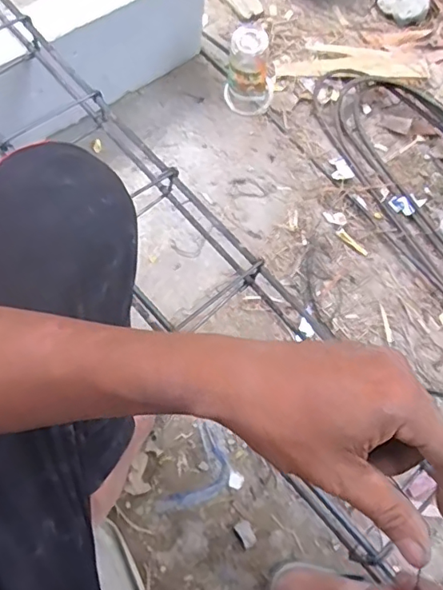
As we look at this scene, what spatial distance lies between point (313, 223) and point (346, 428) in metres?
0.664

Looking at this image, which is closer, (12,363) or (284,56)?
(12,363)

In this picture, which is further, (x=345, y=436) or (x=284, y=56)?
(x=284, y=56)

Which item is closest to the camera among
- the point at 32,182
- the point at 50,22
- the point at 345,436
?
the point at 345,436

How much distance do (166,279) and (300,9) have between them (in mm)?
665

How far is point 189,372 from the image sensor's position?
0.909 ft

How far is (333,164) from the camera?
937 millimetres

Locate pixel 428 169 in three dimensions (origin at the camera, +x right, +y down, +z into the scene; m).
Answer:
(0.380, -0.232, 0.947)

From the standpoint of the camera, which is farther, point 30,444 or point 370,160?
point 370,160

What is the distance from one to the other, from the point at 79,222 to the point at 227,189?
0.569 m

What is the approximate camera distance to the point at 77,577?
0.370m

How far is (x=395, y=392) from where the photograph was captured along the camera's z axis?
26.3 centimetres

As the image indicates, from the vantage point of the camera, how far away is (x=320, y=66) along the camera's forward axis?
3.302 feet

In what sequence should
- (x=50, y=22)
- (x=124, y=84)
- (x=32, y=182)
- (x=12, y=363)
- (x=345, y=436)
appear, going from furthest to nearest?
(x=124, y=84)
(x=50, y=22)
(x=32, y=182)
(x=12, y=363)
(x=345, y=436)

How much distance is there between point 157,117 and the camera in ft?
3.095

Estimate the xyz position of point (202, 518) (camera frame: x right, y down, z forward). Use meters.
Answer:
(-0.027, 0.316, 0.763)

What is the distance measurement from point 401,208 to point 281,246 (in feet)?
0.789

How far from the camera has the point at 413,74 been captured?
100.5 cm

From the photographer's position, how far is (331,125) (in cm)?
97.4

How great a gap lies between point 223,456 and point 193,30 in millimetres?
726

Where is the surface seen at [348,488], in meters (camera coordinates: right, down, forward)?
(0.065, 0.098, 0.273)

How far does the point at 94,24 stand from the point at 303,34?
471 mm

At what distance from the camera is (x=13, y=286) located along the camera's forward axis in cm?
34.4
